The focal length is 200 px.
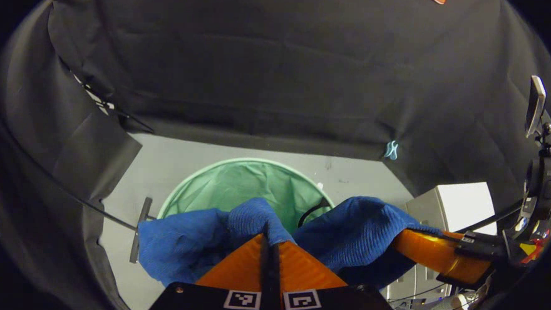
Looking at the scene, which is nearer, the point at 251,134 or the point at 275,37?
the point at 275,37

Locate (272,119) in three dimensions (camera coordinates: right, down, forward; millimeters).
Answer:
(-12, -171, 850)

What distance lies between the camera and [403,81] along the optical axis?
66.2cm

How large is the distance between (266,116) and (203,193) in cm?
49.1

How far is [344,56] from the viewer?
0.578m

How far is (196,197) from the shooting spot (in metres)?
0.445

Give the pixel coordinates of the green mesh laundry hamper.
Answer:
(242, 182)

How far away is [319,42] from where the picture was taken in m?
0.527

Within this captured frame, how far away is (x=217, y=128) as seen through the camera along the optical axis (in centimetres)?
88.5

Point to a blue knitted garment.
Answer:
[355,232]

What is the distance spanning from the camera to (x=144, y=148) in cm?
86.2

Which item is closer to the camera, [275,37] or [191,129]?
[275,37]

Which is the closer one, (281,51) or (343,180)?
(281,51)

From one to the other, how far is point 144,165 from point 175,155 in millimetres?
169

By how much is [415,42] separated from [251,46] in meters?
0.597

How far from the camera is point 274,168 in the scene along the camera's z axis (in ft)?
1.529

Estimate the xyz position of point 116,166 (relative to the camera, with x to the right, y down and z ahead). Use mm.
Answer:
(-750, 65, 729)

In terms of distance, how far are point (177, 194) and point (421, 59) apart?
0.948 m

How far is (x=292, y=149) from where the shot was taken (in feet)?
3.440
